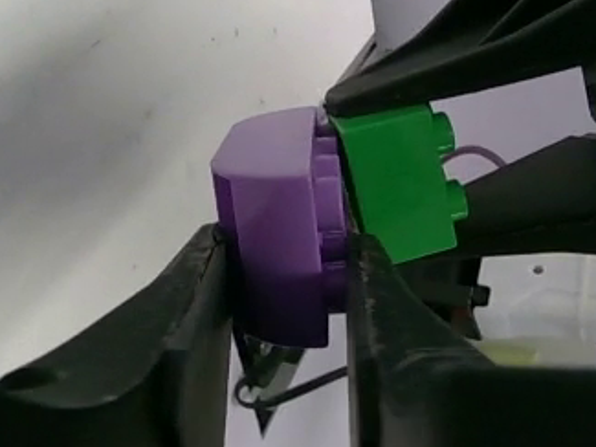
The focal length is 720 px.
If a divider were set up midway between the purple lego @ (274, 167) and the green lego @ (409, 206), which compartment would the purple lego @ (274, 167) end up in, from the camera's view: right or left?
left

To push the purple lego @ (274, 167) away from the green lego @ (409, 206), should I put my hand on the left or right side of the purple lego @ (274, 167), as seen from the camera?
right

